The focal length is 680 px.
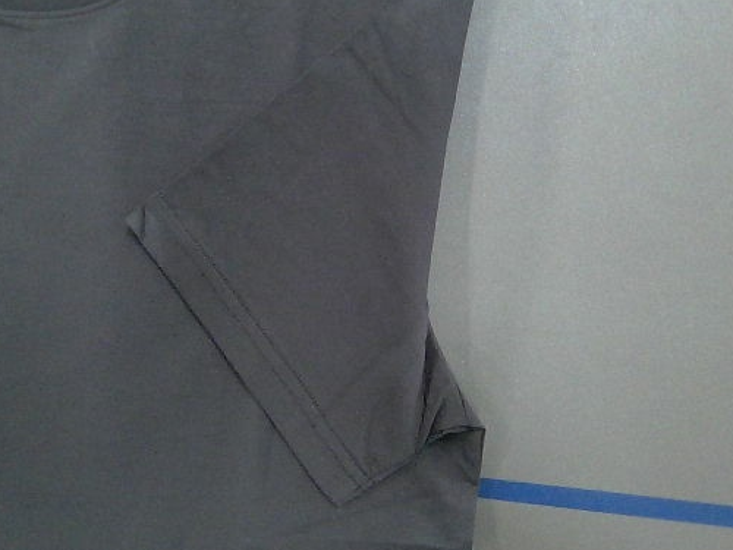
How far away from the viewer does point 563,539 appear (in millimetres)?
313

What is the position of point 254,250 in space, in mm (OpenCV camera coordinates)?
(-54, -12, 328)

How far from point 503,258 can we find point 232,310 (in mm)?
131

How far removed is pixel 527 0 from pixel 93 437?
0.29m

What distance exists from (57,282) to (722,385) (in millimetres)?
318

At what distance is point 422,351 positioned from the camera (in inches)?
12.63

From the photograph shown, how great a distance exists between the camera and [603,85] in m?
0.32

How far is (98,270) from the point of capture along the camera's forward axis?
1.089 feet

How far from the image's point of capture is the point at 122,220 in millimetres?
333

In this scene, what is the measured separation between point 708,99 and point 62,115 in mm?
307

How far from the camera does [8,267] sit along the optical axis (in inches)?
13.21

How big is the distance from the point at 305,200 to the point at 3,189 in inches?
6.07

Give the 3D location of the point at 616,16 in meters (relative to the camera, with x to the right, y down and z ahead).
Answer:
(0.114, -0.118, 0.317)

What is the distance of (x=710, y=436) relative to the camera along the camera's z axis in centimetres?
30.9

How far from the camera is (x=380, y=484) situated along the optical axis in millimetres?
319

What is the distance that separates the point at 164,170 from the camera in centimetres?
33.2

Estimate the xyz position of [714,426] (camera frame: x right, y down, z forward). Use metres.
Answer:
(0.157, 0.068, 0.309)

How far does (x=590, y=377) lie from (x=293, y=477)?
0.15 meters
